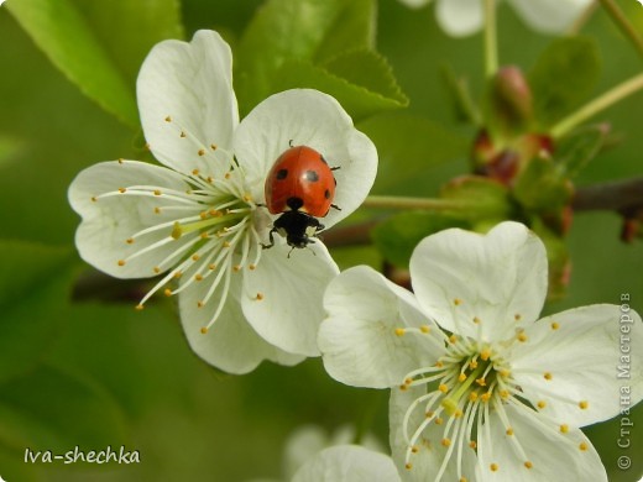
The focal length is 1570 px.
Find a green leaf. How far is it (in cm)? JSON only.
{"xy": [348, 82], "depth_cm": 11.7}
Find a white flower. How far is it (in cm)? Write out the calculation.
Position in the image: (220, 207)
Edges: (186, 43), (252, 367)
Size in the image = √((252 − 186)² + (367 − 43)²) = 331 px
Actual size ≈ 2.6 cm
Distance = focal length × actual size / size in the image = 1570 × 2.6 / 331 = 12.3 cm
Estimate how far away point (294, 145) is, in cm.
11.7
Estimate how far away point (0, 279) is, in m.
0.135
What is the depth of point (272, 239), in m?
0.122
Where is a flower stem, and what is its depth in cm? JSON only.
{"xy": [414, 203], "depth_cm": 12.4}
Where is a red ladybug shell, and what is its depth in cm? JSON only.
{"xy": [301, 183], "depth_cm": 11.3}
